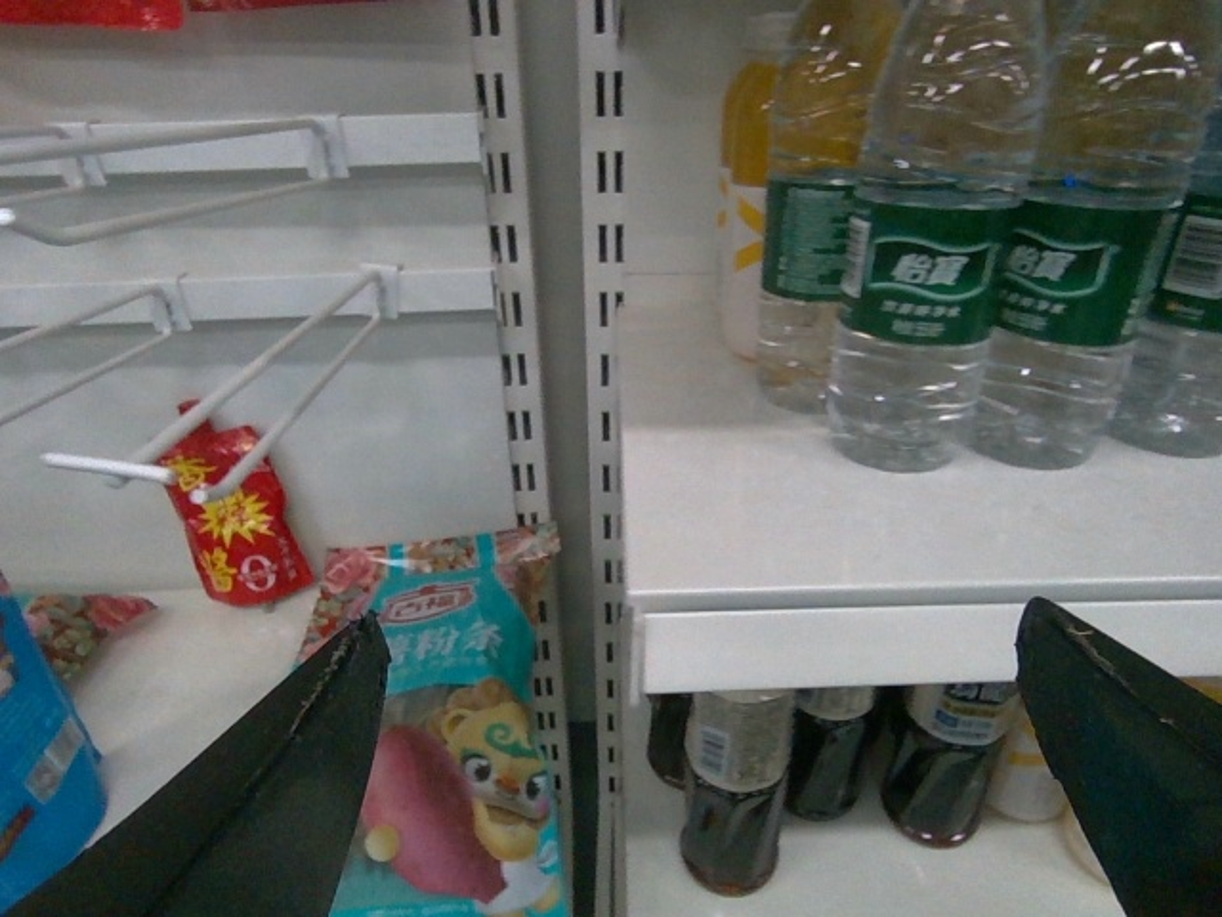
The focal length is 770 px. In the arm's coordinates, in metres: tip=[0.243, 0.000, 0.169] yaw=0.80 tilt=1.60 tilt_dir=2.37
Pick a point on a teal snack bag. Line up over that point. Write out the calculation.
Teal snack bag: at (459, 726)
Spot straight below the gripper: below the picture
Offset right in the picture ≈ -0.118 m
Offset up in the picture ≈ 0.259 m
Picture right, in the arm's axes = (cos(yaw), sin(yaw)) = (cos(0.80), sin(0.80)) = (0.697, 0.717)
Picture up, in the arm's axes = (-sin(yaw), cos(yaw)) = (-0.717, 0.697)
Move = offset right × picture right + offset up × picture up = -0.118 × (0.697, 0.717) + 0.259 × (-0.717, 0.697) = (-0.268, 0.096) m
Target = tip + move = (0.243, 0.000) + (-0.268, 0.096) = (-0.025, 0.096) m
Length of the move = √((-0.268)² + 0.096²) = 0.285 m
Already lined up (within 0.02 m)? 0.285 ≥ 0.02, so no
